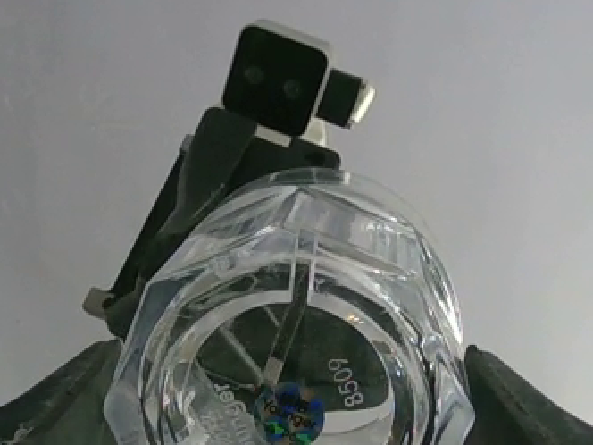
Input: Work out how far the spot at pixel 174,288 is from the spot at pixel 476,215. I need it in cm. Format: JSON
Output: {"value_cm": 65.7}
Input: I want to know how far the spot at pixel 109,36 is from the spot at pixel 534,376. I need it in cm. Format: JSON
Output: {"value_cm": 59.4}
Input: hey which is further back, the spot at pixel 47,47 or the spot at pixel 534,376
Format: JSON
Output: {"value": "spot at pixel 534,376"}
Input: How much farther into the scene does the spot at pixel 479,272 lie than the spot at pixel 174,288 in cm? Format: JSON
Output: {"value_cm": 64.1}
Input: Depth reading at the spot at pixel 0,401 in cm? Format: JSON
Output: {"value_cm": 78.4}
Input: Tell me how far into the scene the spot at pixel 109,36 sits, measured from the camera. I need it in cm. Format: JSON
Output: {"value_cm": 67.5}
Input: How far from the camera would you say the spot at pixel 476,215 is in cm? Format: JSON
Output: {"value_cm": 74.5}
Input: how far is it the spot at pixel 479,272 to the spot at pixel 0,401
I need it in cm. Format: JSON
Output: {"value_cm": 56.0}
